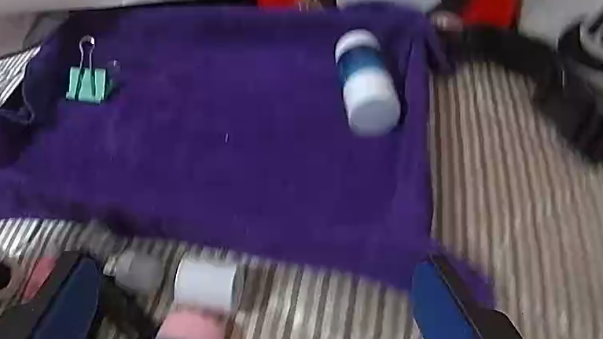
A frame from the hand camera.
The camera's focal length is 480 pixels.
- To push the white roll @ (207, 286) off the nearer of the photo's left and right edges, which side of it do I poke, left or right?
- Right
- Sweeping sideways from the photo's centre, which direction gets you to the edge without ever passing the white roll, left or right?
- Right
